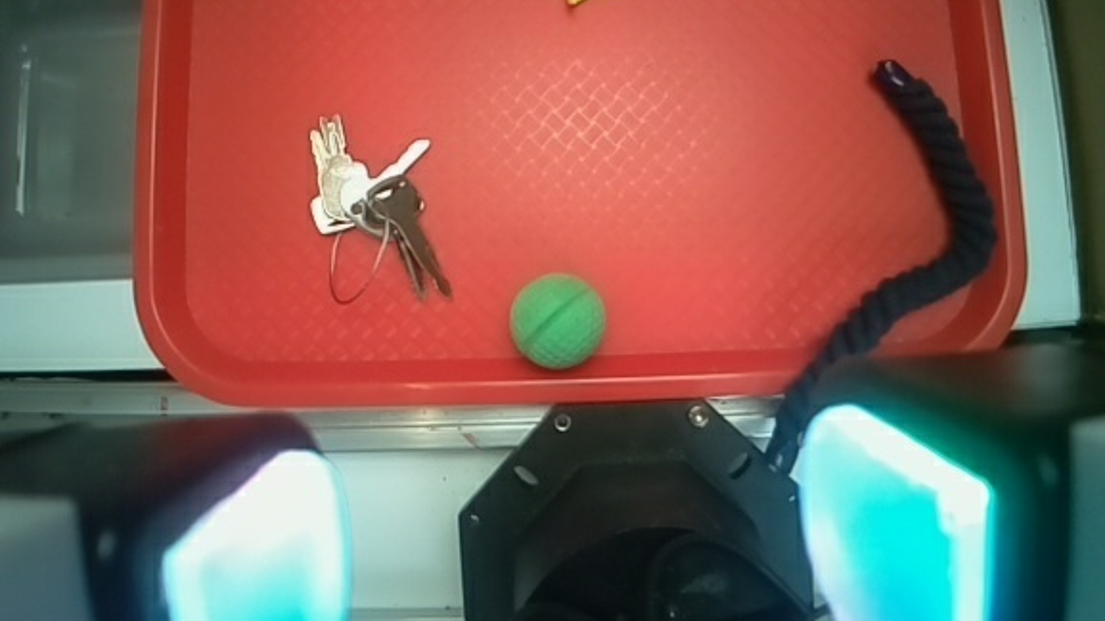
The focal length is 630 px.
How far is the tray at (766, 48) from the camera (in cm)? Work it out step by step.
True span ≈ 45.4 cm
Edges: (140, 96), (1005, 76)
Span in pixels = sqrt((1005 - 140)^2 + (96 - 76)^2) = 865 px
Distance = focal length * true span / span in pixels = 630 * 45.4 / 865 = 33.1 cm
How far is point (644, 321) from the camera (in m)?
0.32
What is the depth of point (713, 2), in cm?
33.8
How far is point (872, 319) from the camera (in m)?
0.31
